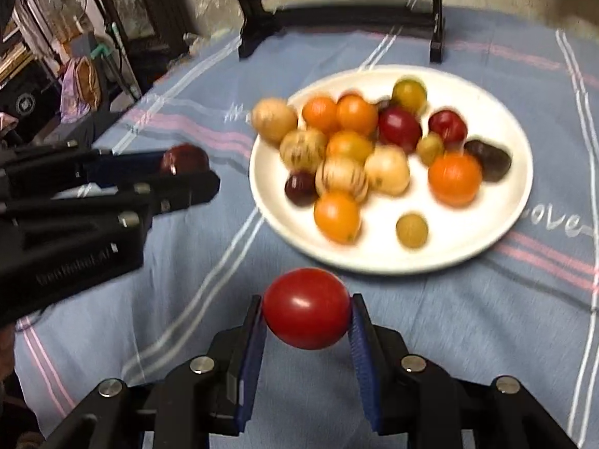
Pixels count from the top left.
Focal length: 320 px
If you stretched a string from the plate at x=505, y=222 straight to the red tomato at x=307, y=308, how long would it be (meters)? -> Looks like 0.168 m.
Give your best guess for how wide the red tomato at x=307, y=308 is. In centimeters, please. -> 3.0 cm or so.
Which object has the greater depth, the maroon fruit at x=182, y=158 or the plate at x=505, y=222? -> The plate, I'd say.
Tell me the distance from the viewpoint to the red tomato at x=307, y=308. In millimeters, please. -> Roughly 102 mm.
